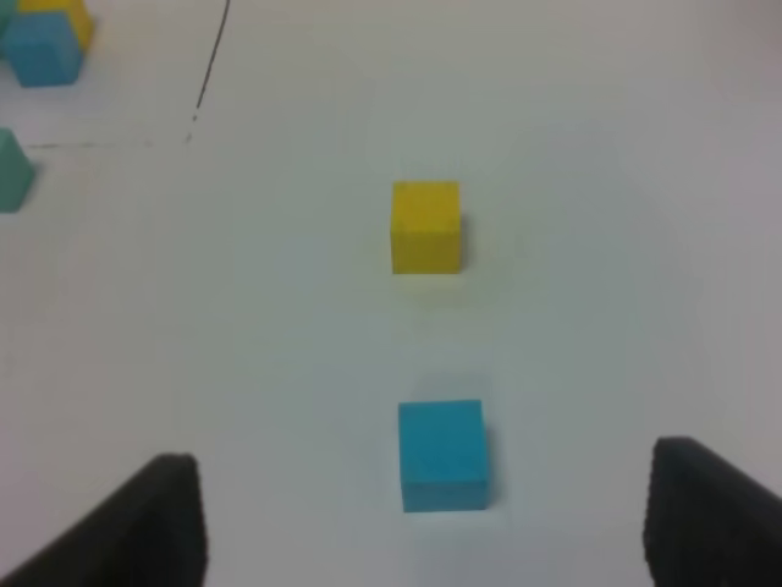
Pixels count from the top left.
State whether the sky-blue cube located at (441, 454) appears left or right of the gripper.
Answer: Right, that's it.
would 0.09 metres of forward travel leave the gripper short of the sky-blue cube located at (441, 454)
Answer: Yes
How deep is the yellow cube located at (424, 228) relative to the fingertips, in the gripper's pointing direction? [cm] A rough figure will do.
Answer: 31 centimetres.
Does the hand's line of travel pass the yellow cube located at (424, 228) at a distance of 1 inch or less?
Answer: No
